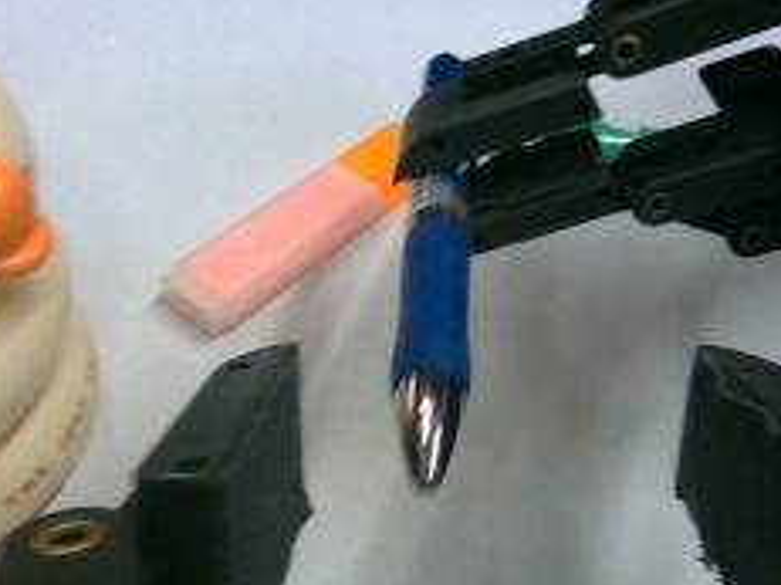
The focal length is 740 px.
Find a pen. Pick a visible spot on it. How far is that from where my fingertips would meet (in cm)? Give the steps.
Where the fingertips would meet: at (488, 425), depth ≈ 11.4 cm
Pen: at (434, 309), depth ≈ 11.6 cm
Ahead = object depth − fingertip depth = 11.6 − 11.4 = 0.2 cm
Right of the fingertips ≈ -0.8 cm
Down from the fingertips ≈ -1.8 cm
Total distance = √(ahead² + right² + down²) = √(0.2² + (-0.8)² + (-1.8)²) = 2.0 cm
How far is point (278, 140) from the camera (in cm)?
29.2
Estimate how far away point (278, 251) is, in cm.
23.8
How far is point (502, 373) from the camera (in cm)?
23.9
